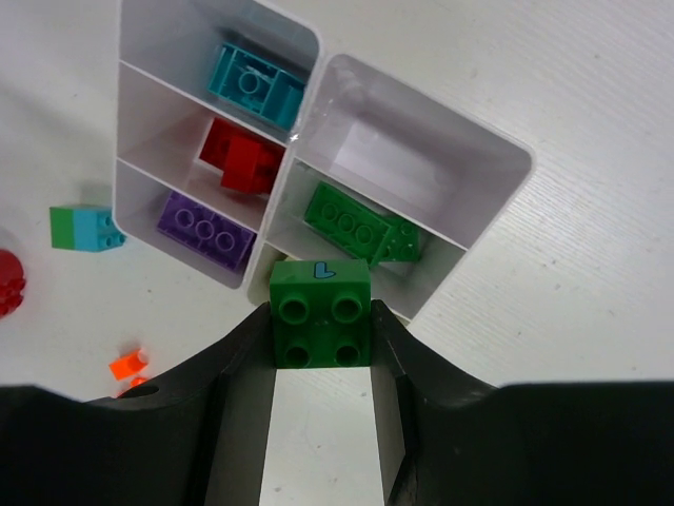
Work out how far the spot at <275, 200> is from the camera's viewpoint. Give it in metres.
Roughly 0.211 m from the viewpoint.

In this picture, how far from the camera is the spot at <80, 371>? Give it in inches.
Around 14.5 in.

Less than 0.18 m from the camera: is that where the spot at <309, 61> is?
Nope.

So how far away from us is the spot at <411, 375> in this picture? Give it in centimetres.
8.1 cm or so.

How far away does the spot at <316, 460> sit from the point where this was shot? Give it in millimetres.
355 mm from the camera.

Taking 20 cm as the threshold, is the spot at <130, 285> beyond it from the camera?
Yep.

